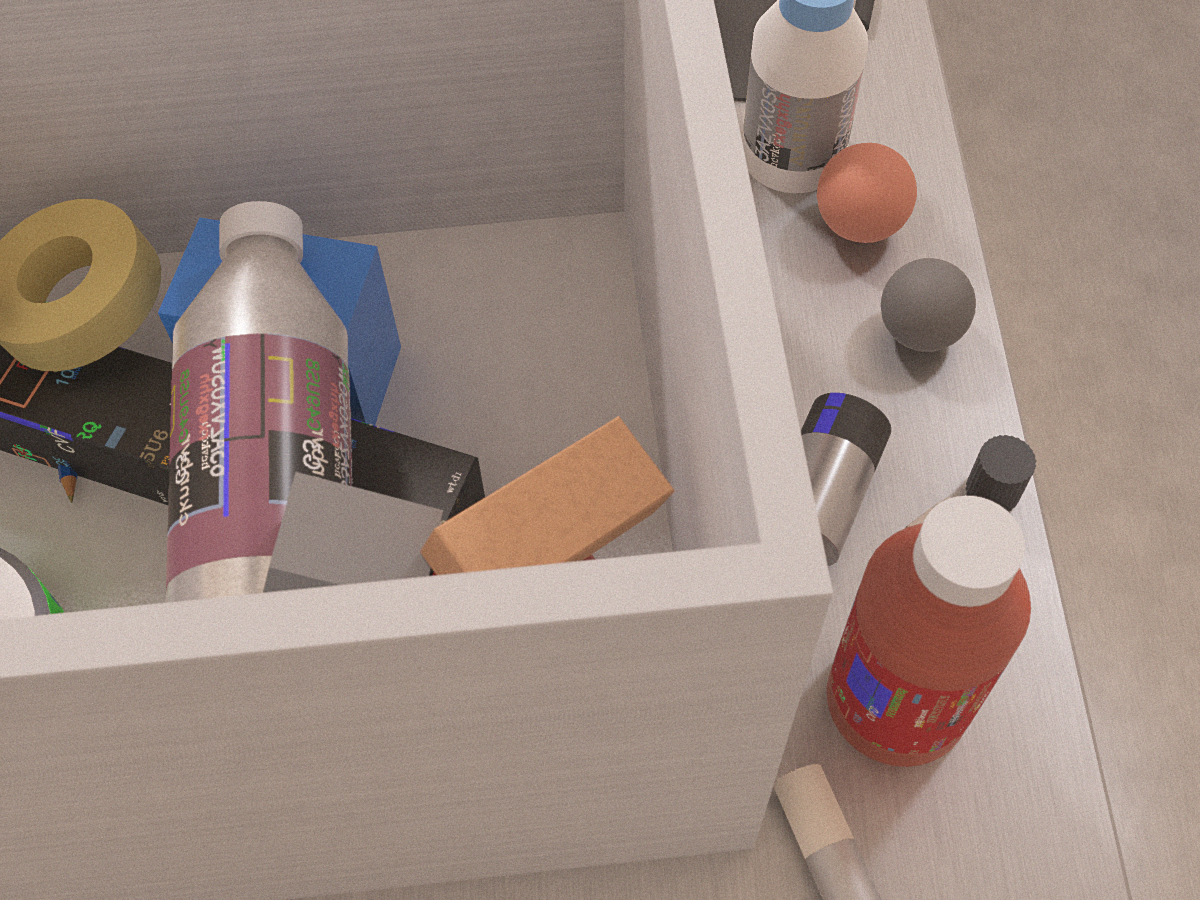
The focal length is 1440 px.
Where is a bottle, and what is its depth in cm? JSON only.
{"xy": [251, 405], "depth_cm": 47.0}
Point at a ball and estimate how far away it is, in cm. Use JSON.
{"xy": [928, 304], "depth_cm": 57.9}
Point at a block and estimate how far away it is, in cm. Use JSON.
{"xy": [347, 537], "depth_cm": 42.3}
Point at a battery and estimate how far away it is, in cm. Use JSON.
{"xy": [842, 461], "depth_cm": 54.7}
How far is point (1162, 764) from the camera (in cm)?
139.6
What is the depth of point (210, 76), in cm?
55.0
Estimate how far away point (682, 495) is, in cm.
49.9
